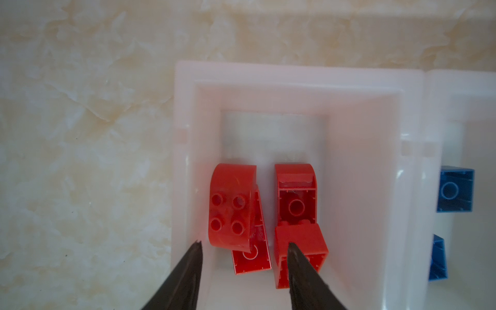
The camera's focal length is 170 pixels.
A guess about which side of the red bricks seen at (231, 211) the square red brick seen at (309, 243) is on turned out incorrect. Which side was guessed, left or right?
left
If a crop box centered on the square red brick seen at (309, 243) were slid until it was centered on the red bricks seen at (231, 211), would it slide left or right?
left
